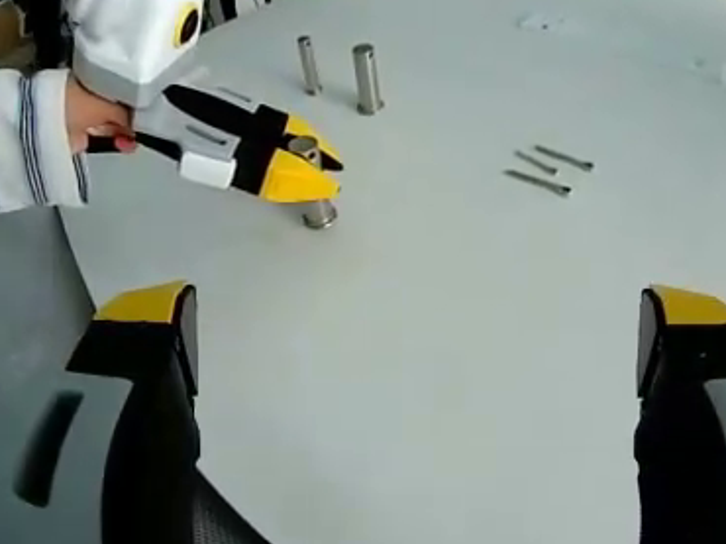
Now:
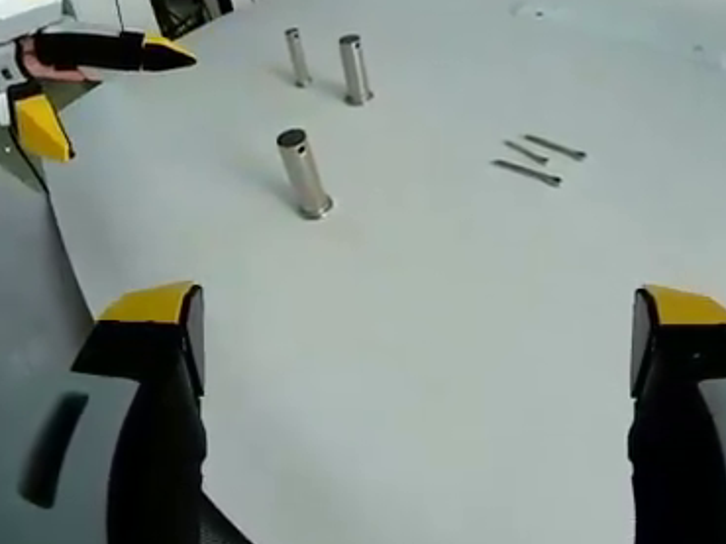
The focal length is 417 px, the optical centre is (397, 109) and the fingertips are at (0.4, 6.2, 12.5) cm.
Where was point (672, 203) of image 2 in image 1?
[675, 212]
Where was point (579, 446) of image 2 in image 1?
[588, 446]
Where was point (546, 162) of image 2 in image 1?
[555, 172]
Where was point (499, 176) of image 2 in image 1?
[509, 186]
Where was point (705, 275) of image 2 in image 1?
[709, 277]
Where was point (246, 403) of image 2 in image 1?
[246, 407]
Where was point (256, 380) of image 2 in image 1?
[257, 384]
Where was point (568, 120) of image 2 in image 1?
[573, 131]
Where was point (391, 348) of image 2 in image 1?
[403, 353]
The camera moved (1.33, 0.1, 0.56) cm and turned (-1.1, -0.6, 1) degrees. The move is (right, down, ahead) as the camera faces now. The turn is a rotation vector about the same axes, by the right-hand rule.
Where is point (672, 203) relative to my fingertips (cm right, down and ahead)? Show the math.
Match in image 1: (675, 212)
Lens distortion: too large to triangulate
Estimated depth ≈ 24.6 cm
Right of the camera ≈ 19.6 cm
Down from the camera ≈ 6.7 cm
Offset = (right, down, depth) − fingertips = (19.6, 6.7, 24.6) − (0.4, 6.2, 12.5) = (19.2, 0.5, 12.1) cm
Is that point where the fingertips would close? no
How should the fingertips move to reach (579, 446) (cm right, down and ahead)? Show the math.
Match in image 1: (588, 446)
Lens distortion: too large to triangulate
Estimated depth ≈ 13.3 cm
Right of the camera ≈ 8.6 cm
Down from the camera ≈ 15.8 cm
Offset = (right, down, depth) − fingertips = (8.6, 15.8, 13.3) − (0.4, 6.2, 12.5) = (8.2, 9.6, 0.8) cm
Is that point where the fingertips would close? no
